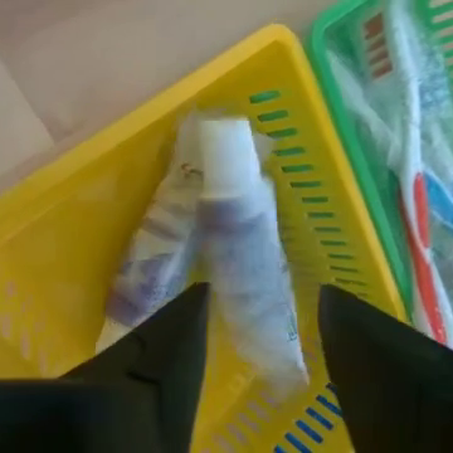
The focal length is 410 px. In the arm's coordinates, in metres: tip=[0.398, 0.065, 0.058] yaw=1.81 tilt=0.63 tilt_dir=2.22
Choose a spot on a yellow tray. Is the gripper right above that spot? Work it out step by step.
Yellow tray: pixel (11, 276)
Going straight down, the gripper lands at: (201, 272)
Gap right in the picture ≈ -0.055 m
Gap up in the picture ≈ 0.000 m
Picture right, in the arm's axes = (cos(yaw), sin(yaw)) = (cos(1.81), sin(1.81)) = (-0.237, 0.972)
Picture up, in the arm's axes = (-sin(yaw), cos(yaw)) = (-0.972, -0.237)
Move = gap right · picture right + gap up · picture up = -0.055 · (-0.237, 0.972) + 0.000 · (-0.972, -0.237) = (0.013, -0.053) m
Target = tip + move = (0.398, 0.065) + (0.013, -0.053) = (0.411, 0.012) m
Distance to move = √(0.013² + (-0.053)²) = 0.055 m
Lined up (within 0.02 m)? 0.055 ≥ 0.02, so no
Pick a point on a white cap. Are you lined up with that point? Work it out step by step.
White cap: pixel (232, 167)
Going straight down, the gripper lands at: (201, 272)
Gap right in the picture ≈ 0.006 m
Gap up in the picture ≈ 0.036 m
Picture right, in the arm's axes = (cos(yaw), sin(yaw)) = (cos(1.81), sin(1.81)) = (-0.237, 0.972)
Picture up, in the arm's axes = (-sin(yaw), cos(yaw)) = (-0.972, -0.237)
Move = gap right · picture right + gap up · picture up = 0.006 · (-0.237, 0.972) + 0.036 · (-0.972, -0.237) = (-0.036, -0.003) m
Target = tip + move = (0.398, 0.065) + (-0.036, -0.003) = (0.362, 0.062) m
Distance to move = √((-0.036)² + (-0.003)²) = 0.036 m
Lined up (within 0.02 m)? 0.036 ≥ 0.02, so no
